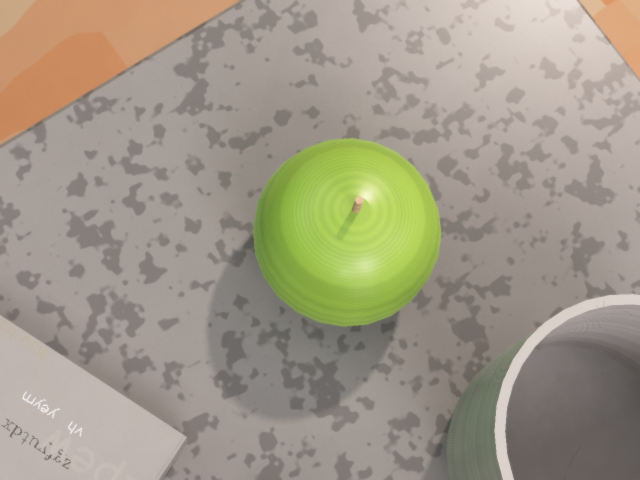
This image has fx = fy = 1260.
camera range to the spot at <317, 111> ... 45.3 cm
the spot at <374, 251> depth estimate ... 38.5 cm
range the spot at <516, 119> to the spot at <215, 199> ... 11.3 cm
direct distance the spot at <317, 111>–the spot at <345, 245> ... 8.4 cm
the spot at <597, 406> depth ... 43.0 cm
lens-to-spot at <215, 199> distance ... 44.2 cm
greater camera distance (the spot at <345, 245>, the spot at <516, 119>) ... the spot at <516, 119>
